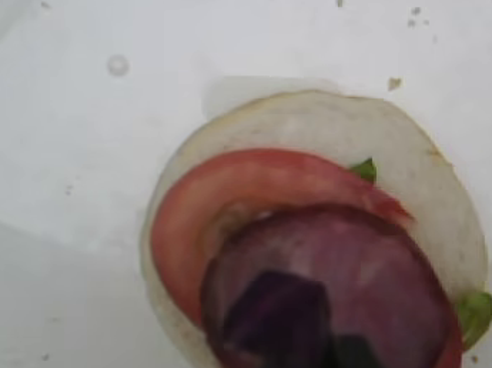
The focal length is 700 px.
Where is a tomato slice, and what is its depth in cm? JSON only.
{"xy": [244, 186], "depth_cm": 17.8}
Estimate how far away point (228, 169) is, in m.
0.178
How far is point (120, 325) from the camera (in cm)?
20.8
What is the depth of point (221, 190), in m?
0.178
